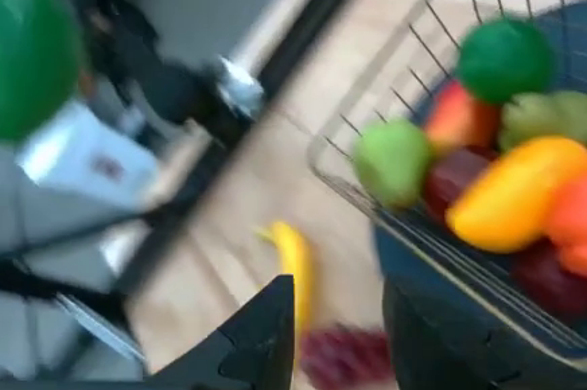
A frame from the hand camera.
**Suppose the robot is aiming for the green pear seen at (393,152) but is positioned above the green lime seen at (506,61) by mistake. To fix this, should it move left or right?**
left

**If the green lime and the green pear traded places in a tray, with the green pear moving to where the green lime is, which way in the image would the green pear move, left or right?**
right

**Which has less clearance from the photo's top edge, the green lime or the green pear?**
the green lime

